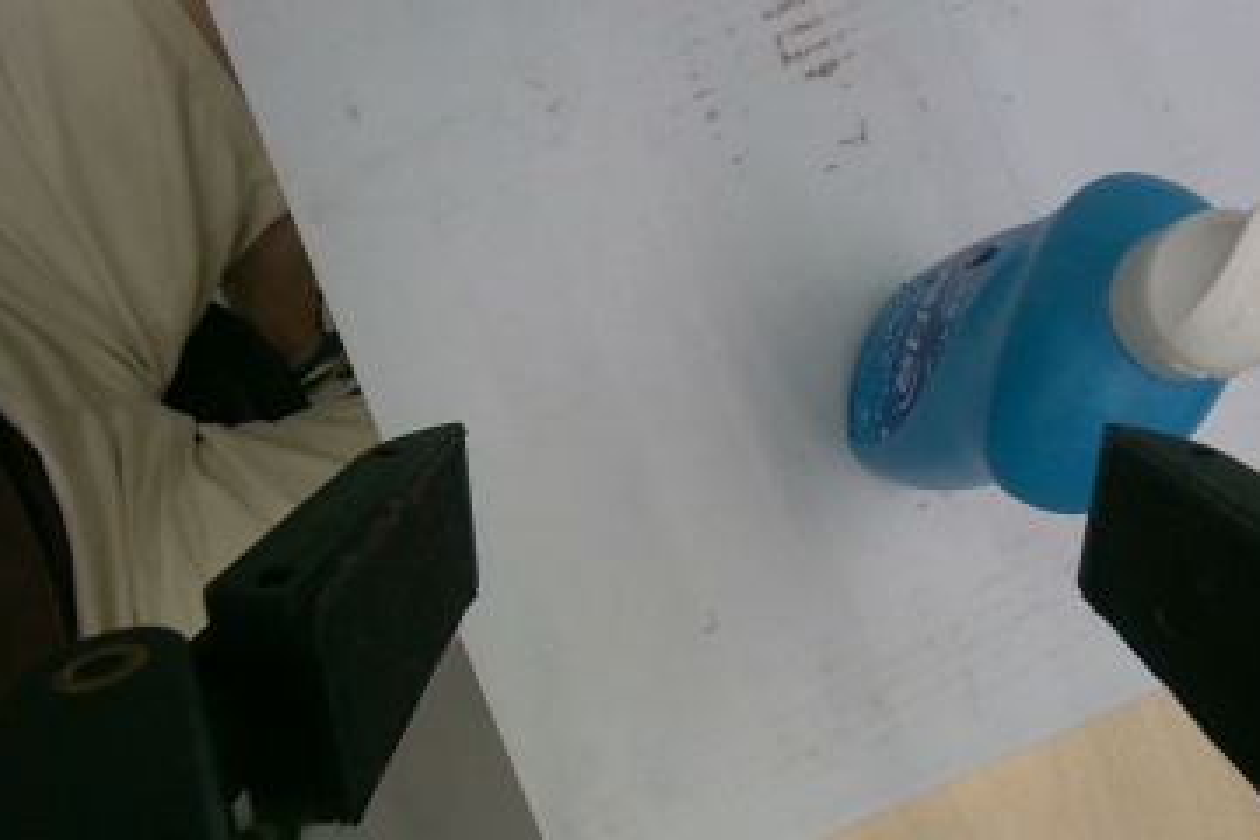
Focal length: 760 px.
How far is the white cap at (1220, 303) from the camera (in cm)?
14.8
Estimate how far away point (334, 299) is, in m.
0.324
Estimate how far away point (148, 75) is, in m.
0.452
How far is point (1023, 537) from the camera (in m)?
0.337
